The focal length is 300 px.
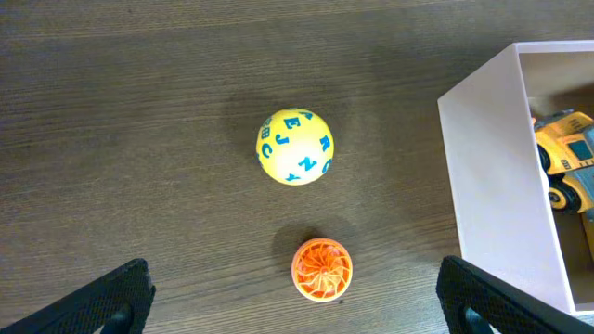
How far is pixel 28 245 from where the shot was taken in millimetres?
262

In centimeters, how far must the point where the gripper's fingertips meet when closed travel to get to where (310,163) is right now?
14.6

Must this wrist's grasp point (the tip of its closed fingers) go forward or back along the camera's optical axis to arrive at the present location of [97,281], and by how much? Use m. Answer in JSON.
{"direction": "back", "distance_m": 0.019}

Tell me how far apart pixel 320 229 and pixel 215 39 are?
0.727ft

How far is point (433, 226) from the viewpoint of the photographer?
11.55 inches

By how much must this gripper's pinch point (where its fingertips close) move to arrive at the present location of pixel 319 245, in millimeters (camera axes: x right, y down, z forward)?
(19, 33, 164)

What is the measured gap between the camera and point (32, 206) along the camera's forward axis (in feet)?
0.879

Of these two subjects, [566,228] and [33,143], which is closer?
[33,143]

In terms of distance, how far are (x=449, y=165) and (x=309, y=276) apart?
17.8cm

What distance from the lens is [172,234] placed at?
10.75 inches

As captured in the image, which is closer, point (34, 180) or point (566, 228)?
point (34, 180)

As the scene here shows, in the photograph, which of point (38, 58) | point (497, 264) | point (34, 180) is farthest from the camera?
point (38, 58)

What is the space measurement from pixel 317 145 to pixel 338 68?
12.2cm

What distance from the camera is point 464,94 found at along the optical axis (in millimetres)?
273

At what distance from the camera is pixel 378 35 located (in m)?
0.328

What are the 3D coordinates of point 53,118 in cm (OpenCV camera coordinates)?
(-23.4, -4.7, 28.4)

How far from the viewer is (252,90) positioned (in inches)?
12.01

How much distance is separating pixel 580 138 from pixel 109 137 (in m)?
0.417

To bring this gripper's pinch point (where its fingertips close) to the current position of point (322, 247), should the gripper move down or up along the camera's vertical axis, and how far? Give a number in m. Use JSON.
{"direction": "down", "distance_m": 0.034}

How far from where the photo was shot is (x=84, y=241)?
266 millimetres

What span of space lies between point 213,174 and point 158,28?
0.166 m

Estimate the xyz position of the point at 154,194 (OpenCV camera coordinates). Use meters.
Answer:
(-0.134, 0.024, 0.278)

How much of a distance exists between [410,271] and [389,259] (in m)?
0.023

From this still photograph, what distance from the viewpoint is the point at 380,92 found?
316 mm

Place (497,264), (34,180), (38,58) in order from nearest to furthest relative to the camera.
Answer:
(497,264), (34,180), (38,58)

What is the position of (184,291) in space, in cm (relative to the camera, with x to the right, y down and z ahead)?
(-10.1, 10.9, 26.5)
